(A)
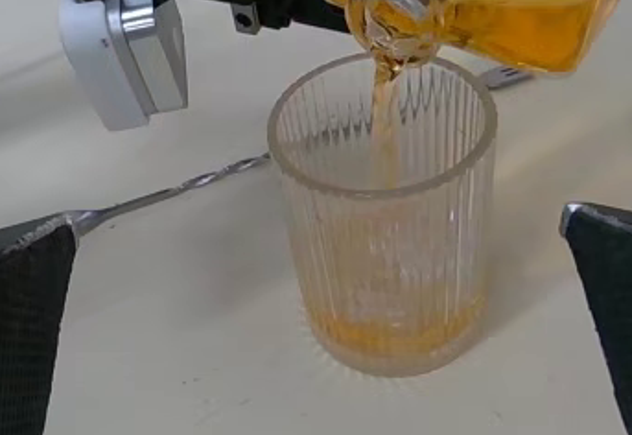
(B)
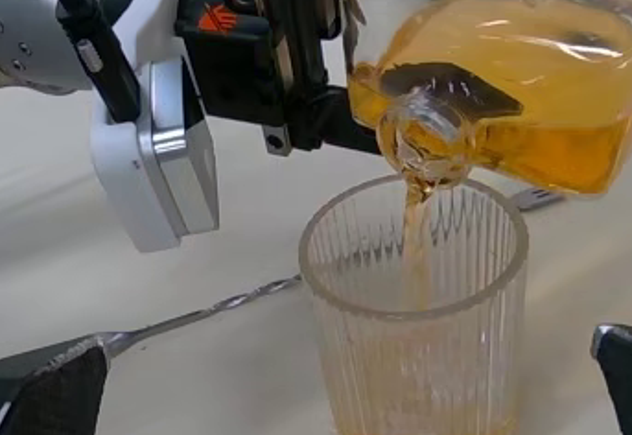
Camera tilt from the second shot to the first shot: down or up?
down
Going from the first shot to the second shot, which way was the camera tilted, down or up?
up
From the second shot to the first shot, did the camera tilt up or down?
down
